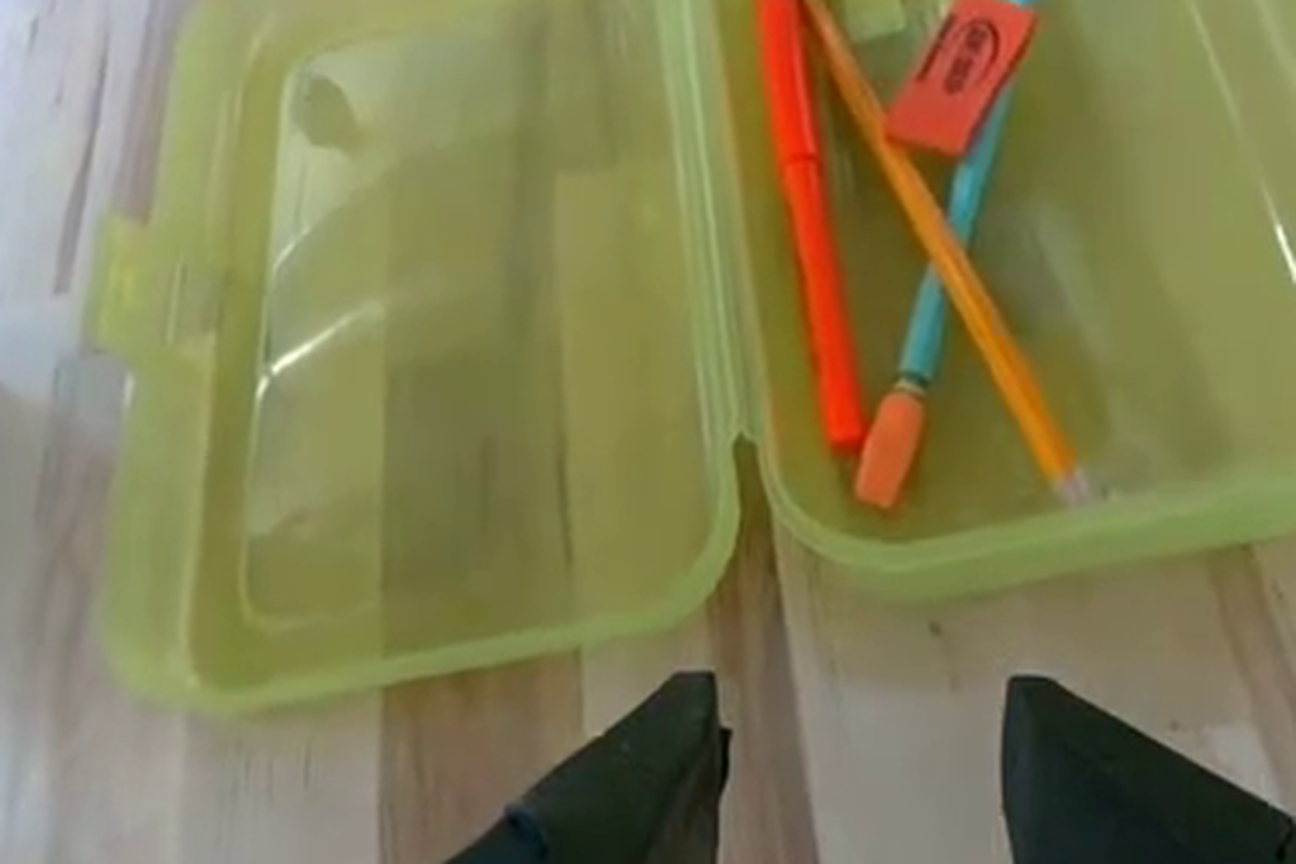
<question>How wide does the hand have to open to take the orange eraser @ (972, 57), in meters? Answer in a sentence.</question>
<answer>To fit around the orange eraser @ (972, 57), the fingers should spread 0.021m.</answer>
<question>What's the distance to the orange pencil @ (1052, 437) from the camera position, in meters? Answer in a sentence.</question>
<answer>The camera is separated from the orange pencil @ (1052, 437) by 0.230m.</answer>
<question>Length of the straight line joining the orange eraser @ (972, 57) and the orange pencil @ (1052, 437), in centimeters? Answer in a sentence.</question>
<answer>The distance of the orange eraser @ (972, 57) from the orange pencil @ (1052, 437) is about 10.3cm.</answer>
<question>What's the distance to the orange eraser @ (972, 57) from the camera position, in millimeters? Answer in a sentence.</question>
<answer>From the lens, the orange eraser @ (972, 57) is about 268mm away.</answer>
